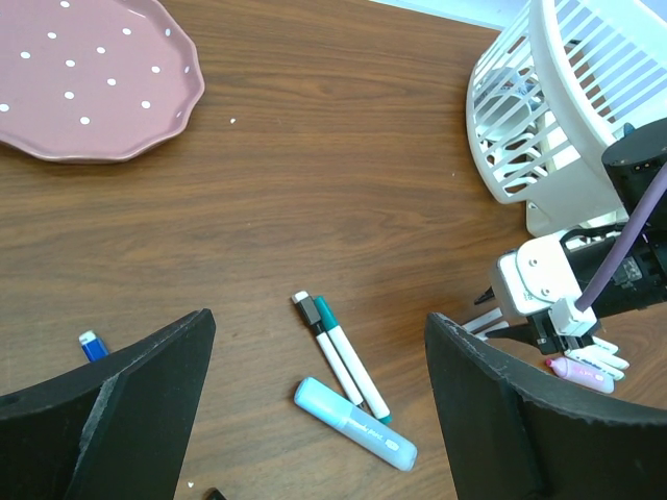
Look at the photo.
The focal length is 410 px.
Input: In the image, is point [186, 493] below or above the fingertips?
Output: below
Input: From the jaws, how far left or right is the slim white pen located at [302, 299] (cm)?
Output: 2.3 cm left
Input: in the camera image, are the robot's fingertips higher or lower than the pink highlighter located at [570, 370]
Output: higher
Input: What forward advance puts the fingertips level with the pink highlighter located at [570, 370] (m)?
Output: 0.120 m
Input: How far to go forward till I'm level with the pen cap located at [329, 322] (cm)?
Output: 10.9 cm
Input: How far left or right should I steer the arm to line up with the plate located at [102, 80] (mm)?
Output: 190 mm left
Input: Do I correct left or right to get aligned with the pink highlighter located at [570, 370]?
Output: right
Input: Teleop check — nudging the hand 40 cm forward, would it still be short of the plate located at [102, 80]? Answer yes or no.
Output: no
